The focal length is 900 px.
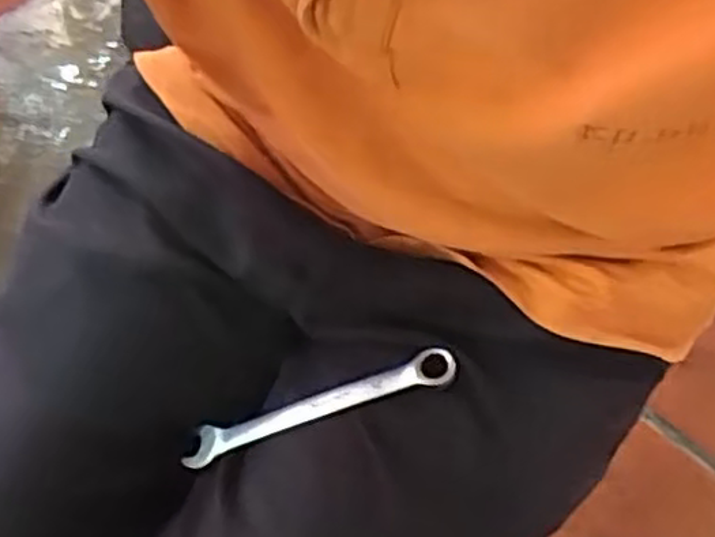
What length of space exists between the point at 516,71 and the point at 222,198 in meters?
0.216

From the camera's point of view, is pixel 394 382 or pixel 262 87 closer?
pixel 262 87

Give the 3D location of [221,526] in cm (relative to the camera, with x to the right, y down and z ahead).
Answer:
(-6.6, 12.5, 43.8)

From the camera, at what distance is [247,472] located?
0.453 meters

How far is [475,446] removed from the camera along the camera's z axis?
42.8cm

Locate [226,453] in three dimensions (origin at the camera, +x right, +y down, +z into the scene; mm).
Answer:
(-68, 96, 466)

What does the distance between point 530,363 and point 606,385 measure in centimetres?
5.3

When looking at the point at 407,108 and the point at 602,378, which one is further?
the point at 602,378

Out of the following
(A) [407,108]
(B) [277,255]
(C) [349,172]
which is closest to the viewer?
(A) [407,108]

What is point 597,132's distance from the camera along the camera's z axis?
287 millimetres

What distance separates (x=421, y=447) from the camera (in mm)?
431

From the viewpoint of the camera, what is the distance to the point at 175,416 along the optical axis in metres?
0.477

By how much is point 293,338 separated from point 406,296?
0.083m

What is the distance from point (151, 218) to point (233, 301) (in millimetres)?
62

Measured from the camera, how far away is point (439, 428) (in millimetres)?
432

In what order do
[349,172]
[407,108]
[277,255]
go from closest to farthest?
[407,108] < [349,172] < [277,255]

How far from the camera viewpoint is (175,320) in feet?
1.547

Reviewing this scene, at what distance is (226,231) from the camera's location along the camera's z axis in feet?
1.515

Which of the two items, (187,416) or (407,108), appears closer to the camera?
(407,108)

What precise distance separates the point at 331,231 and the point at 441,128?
105 millimetres

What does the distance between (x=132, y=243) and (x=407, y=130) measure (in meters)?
0.167

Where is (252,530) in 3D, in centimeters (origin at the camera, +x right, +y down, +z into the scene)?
(-5.0, 12.6, 43.3)

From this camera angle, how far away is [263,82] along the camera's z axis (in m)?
0.389
